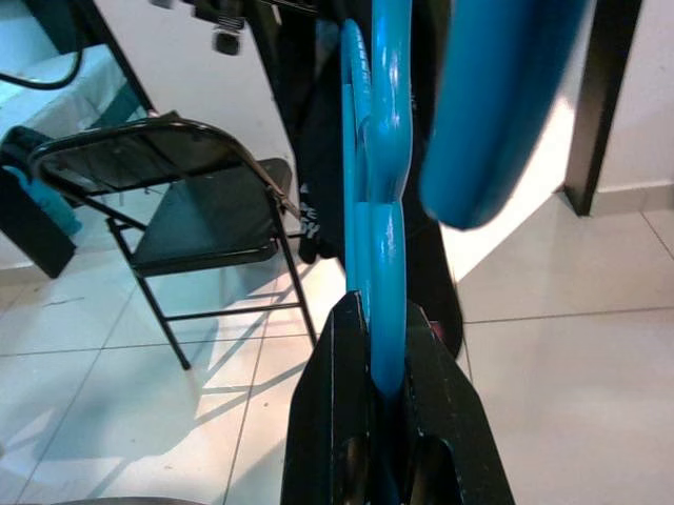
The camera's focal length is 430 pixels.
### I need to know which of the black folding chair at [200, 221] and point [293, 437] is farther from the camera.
black folding chair at [200, 221]

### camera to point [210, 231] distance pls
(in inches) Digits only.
37.8

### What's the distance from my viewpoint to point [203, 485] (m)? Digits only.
0.930

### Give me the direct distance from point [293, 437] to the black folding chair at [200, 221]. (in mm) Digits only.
987

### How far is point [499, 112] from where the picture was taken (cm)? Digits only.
6.6

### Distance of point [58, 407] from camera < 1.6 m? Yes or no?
Yes

